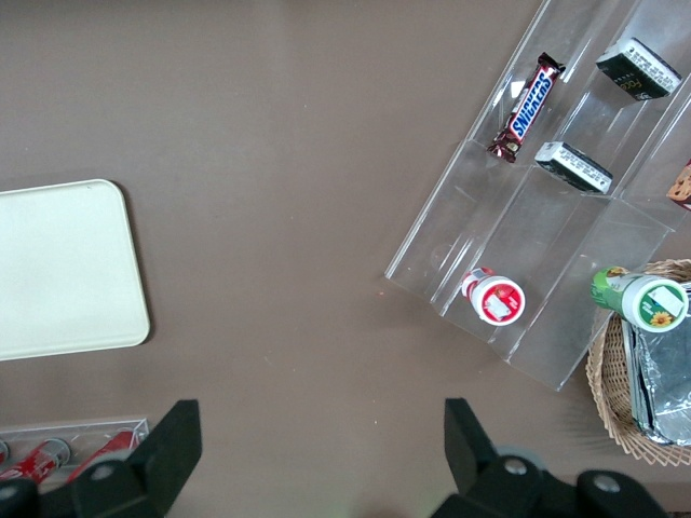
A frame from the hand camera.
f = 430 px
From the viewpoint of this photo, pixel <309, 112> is 588 mm away.
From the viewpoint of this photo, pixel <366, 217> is 608 mm away.
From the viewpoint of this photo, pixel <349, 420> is 656 mm away.
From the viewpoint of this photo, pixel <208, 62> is 584 mm away.
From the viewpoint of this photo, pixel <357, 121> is 587 mm away.
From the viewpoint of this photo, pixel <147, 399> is 668 mm away.
